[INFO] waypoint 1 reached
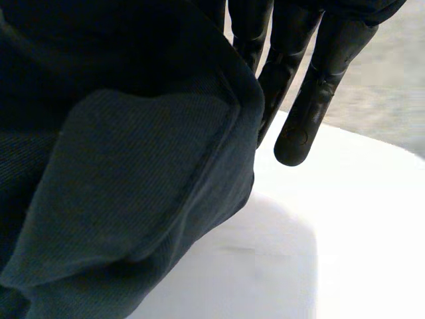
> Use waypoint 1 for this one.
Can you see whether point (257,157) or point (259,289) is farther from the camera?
point (257,157)
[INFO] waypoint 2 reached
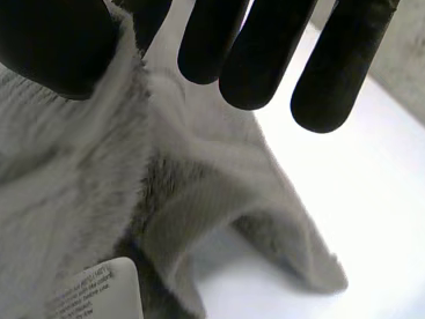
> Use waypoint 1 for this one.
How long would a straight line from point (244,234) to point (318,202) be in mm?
90
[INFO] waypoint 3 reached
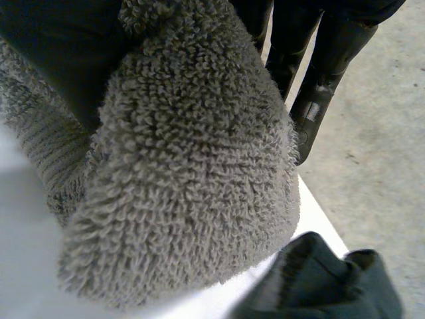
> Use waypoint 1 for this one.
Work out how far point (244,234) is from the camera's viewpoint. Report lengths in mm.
167
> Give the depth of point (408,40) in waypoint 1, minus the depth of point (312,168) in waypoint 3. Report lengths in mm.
-164
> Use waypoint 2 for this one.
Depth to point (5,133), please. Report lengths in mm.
180
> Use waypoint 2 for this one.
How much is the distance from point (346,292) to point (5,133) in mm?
204
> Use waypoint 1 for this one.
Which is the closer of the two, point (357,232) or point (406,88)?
point (357,232)
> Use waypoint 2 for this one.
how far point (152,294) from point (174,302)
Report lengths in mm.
11
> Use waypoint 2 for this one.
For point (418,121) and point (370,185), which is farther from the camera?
point (418,121)
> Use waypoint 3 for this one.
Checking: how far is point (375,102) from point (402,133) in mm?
75
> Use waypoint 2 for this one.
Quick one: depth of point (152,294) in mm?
192
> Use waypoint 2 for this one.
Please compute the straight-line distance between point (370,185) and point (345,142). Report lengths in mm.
48
